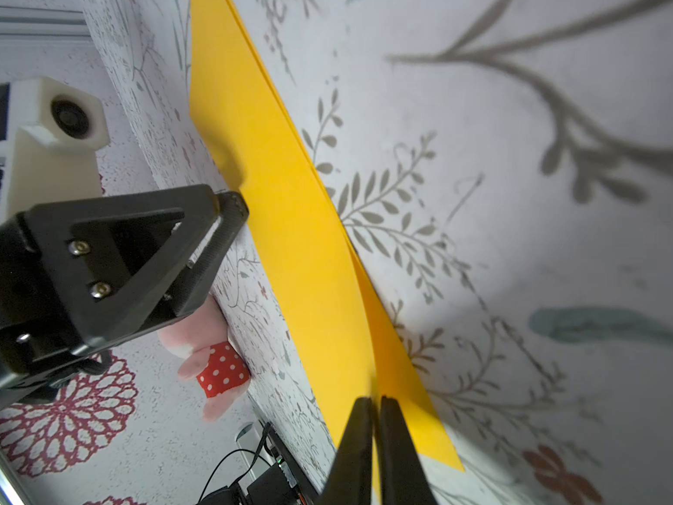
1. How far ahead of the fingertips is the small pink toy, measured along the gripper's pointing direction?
26.7 cm from the fingertips.
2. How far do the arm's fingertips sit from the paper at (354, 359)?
2.9 cm, roughly.
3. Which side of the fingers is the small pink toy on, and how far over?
That's 26.4 cm left.
